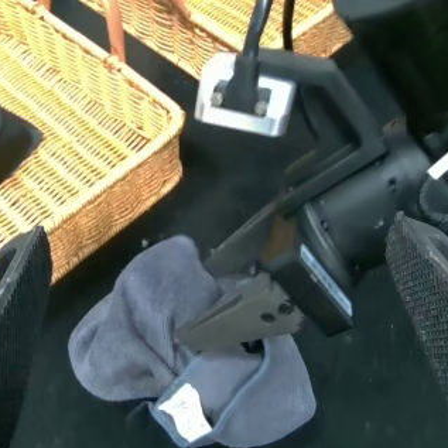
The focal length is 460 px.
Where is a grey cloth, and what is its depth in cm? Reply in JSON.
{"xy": [132, 365], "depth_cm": 28.0}
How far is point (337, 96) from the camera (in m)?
0.190
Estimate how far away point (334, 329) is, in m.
0.211
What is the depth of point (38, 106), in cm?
45.1
